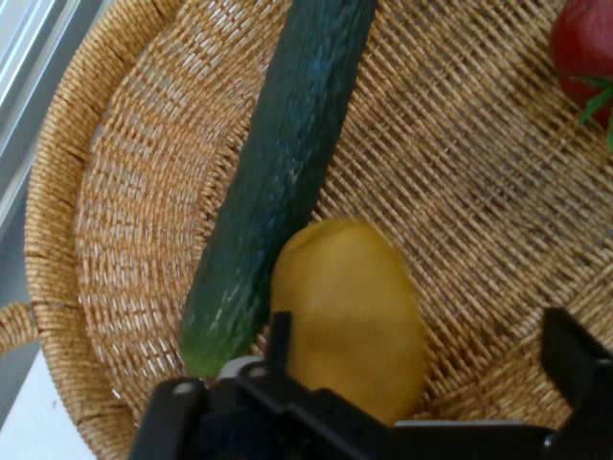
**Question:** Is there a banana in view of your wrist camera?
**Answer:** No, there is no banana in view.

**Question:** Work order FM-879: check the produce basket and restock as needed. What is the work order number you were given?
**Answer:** FM-879

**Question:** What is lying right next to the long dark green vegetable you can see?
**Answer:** A rounded yellow item is lying right next to it.

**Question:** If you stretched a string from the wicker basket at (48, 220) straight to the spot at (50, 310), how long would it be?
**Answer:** 0.043 metres

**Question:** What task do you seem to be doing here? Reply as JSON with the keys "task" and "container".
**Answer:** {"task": "reaching in to handle produce", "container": "wicker basket"}

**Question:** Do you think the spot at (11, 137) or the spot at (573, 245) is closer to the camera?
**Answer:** the spot at (573, 245)

